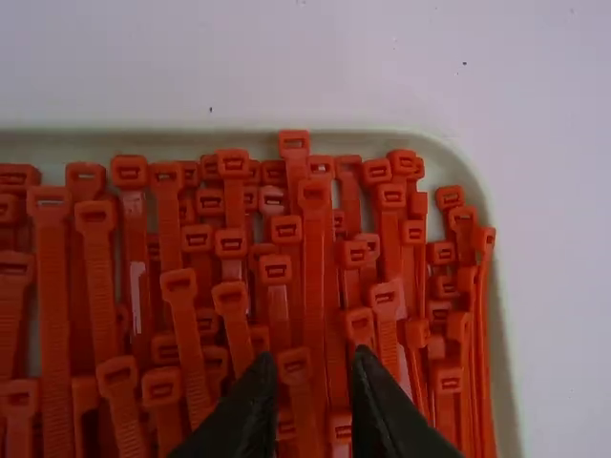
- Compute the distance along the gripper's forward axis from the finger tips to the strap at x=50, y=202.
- 22 millimetres
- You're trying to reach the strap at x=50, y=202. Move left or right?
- left
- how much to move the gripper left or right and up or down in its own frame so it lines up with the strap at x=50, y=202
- left: 71 millimetres, then up: 36 millimetres
